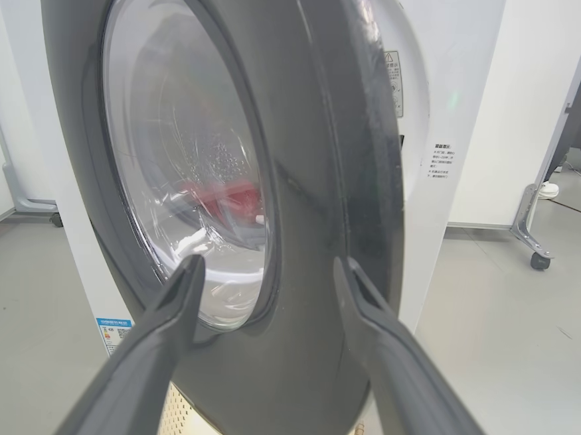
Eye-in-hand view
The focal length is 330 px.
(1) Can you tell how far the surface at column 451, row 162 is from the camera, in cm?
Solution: Maybe 43.9 centimeters.
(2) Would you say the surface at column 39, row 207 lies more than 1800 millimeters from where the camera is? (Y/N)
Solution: N
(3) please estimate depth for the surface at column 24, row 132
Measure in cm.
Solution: Its depth is about 103.7 centimeters.
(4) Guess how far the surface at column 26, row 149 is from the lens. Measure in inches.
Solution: About 41.9 inches from the camera.
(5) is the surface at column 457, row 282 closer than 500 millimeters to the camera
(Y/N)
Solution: N
